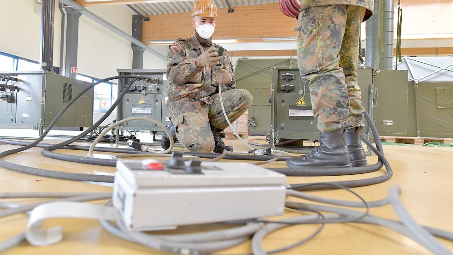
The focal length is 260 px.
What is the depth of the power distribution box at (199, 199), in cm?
41.8
